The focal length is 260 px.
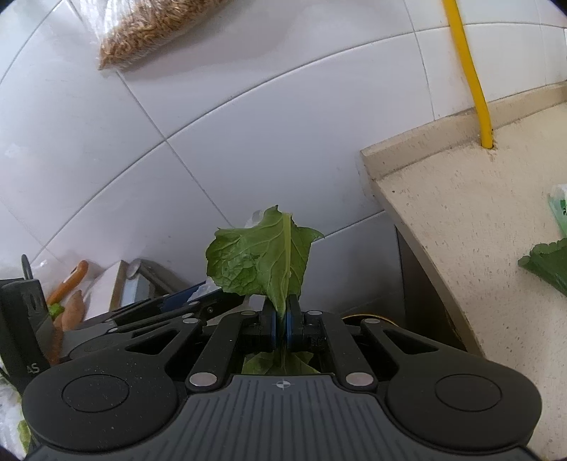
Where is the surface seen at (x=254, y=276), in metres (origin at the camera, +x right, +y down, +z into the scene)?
(-0.015, 0.018, 0.137)

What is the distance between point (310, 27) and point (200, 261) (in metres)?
0.363

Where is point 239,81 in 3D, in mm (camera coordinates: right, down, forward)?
(-46, -169, 242)

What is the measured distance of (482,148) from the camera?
0.281m

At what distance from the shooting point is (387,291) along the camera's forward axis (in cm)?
55.3

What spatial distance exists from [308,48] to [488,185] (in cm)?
25.8

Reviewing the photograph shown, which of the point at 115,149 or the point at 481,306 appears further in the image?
the point at 115,149

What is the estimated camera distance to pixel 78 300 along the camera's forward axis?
0.334m

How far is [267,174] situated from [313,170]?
60 millimetres

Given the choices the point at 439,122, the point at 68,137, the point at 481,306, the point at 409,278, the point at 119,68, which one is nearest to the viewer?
the point at 481,306

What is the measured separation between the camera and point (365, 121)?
293mm

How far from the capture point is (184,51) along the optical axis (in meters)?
0.207

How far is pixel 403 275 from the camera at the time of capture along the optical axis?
0.497m

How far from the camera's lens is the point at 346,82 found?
25.7cm

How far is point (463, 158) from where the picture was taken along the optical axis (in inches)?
11.21

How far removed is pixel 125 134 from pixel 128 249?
0.628ft

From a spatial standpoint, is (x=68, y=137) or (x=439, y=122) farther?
(x=439, y=122)

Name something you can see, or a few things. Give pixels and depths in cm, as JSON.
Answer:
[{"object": "beige counter", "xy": [471, 227], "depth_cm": 22.6}, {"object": "green vegetable leaf", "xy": [264, 256], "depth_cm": 13.8}]
